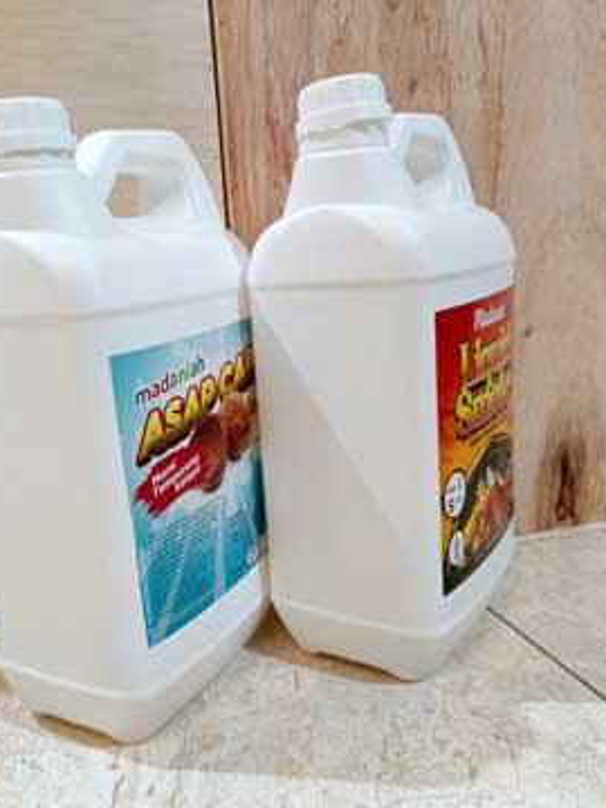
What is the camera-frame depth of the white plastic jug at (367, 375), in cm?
43.5
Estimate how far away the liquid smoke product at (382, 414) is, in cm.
43.5
